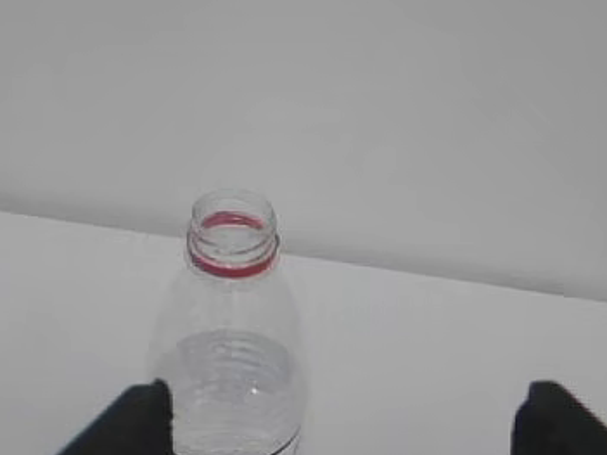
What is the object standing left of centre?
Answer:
It is an open bottle with a red ring around its neck.
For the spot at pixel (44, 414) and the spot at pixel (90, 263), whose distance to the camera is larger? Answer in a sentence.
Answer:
The spot at pixel (90, 263), it's more distant.
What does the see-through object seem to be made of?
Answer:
Clear plastic
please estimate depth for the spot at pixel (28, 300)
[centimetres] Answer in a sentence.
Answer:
Its depth is about 55.2 centimeters.
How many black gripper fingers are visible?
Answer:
There are two black gripper fingers visible.
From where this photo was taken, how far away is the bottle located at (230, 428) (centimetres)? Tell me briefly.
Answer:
Roughly 31.5 centimeters from the viewpoint.
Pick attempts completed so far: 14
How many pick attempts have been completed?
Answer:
14 pick attempts have been completed.
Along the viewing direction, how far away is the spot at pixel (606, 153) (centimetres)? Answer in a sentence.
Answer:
It's 54.0 centimeters away.
